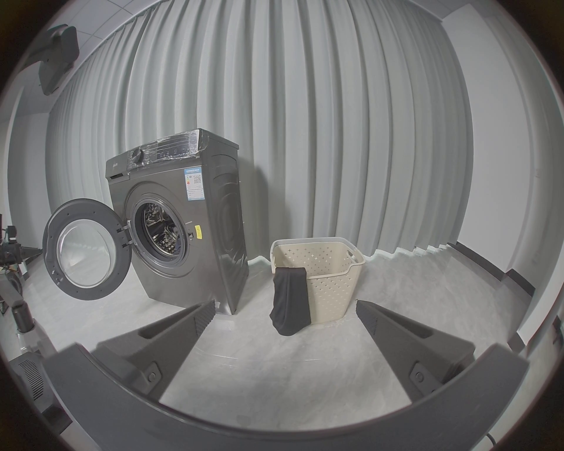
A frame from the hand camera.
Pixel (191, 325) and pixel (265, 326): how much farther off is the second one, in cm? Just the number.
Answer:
59.0
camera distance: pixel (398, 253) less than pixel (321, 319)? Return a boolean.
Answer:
false
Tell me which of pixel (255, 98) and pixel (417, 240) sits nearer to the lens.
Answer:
pixel (255, 98)
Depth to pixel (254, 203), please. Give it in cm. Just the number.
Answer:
108.8
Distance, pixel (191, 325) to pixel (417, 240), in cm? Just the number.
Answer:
172.5
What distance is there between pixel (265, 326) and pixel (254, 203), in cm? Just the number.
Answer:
78.3
